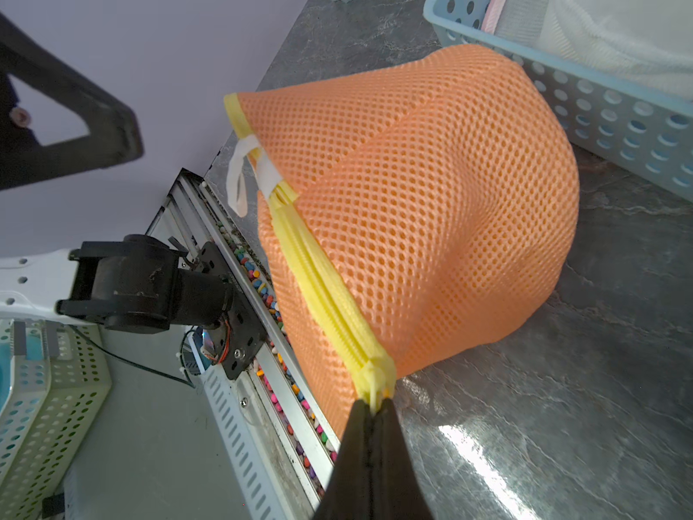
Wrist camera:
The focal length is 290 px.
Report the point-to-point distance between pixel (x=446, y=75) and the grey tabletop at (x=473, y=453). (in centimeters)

Straight line: 23 cm.

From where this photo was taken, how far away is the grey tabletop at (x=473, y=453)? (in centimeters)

About 21 cm.

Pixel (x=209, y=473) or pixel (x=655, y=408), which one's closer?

It looks like pixel (x=655, y=408) is nearer.

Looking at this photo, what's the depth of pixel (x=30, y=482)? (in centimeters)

It's 50 cm away.

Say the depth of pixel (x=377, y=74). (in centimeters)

Around 13 cm.

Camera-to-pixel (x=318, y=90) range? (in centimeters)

That's 12 cm.

